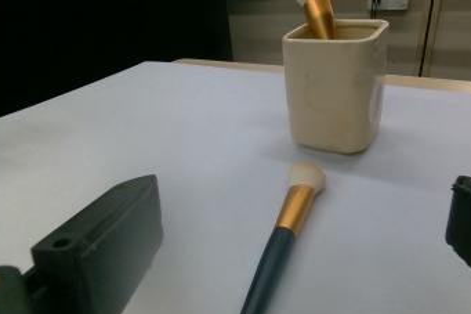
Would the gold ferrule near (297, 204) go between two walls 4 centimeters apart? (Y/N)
Y.

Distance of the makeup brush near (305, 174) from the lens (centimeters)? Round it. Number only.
25

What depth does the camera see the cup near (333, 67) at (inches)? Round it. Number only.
10

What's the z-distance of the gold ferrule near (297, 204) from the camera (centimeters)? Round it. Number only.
22

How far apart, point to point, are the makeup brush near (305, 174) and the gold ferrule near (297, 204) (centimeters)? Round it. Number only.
3

